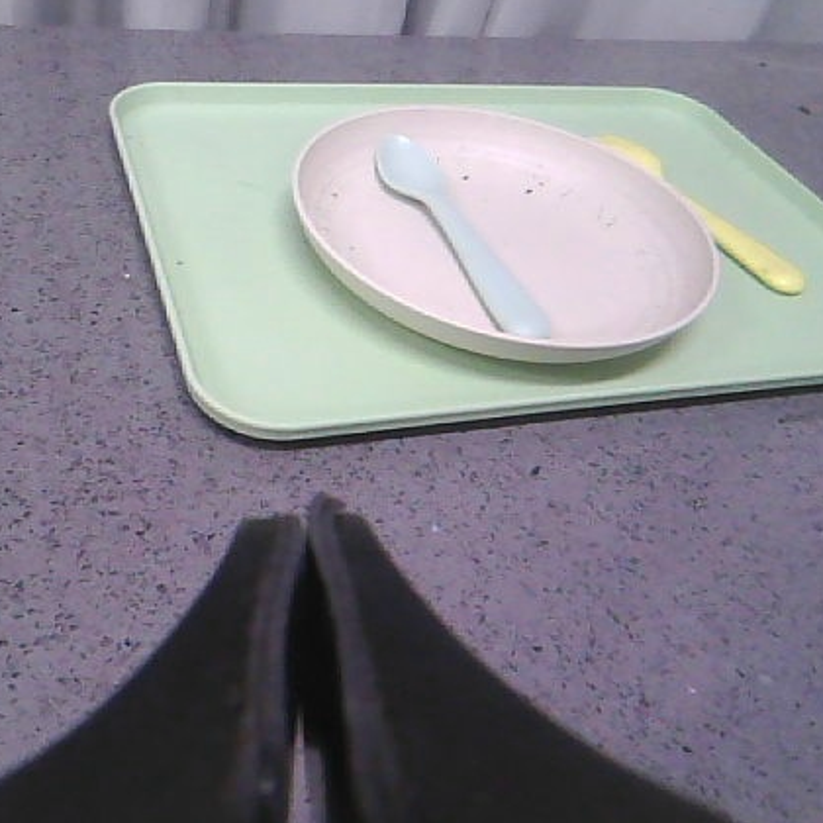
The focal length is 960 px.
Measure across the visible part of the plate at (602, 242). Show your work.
True size ≈ 19.3 cm
Edge pixels: (292, 175), (712, 295)
Apparent size = √((712 − 292)² + (295 − 175)²) = 437 px
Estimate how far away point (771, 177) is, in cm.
56.5
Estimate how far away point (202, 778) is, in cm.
6.5
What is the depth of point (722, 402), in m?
0.412
